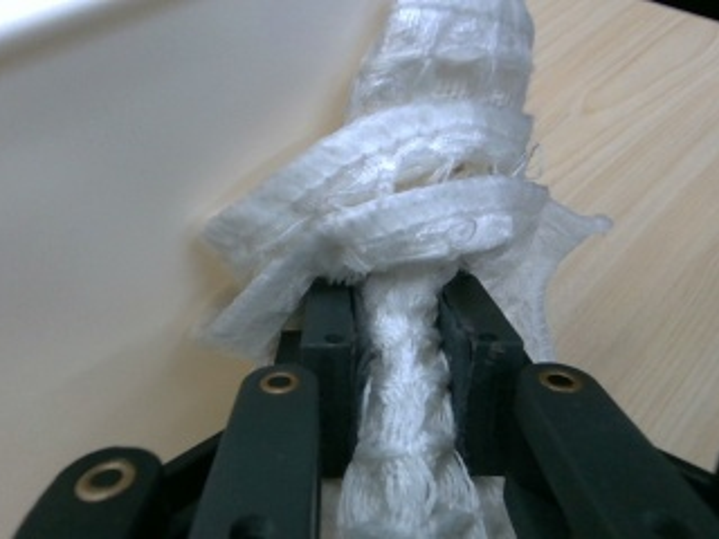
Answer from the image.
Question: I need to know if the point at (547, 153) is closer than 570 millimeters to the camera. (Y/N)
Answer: Y

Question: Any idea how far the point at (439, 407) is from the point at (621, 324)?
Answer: Roughly 140 millimeters

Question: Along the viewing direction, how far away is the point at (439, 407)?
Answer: Roughly 81 millimeters

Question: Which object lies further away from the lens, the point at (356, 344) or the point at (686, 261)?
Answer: The point at (686, 261)

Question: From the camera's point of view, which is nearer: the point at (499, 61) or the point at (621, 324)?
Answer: The point at (499, 61)

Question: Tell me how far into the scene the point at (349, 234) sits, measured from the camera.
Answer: Roughly 86 millimeters

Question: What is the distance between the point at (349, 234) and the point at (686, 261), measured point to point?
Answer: Roughly 182 millimeters

